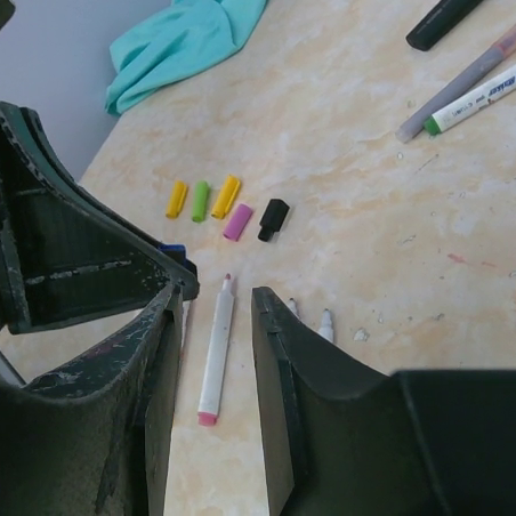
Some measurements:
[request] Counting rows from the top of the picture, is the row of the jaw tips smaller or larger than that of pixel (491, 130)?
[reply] Larger
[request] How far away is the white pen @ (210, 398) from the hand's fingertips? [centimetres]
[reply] Approx. 16 cm
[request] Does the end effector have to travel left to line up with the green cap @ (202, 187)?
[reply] Yes
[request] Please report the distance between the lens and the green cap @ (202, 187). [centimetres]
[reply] Approx. 42 cm
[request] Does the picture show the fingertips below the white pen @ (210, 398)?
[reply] No
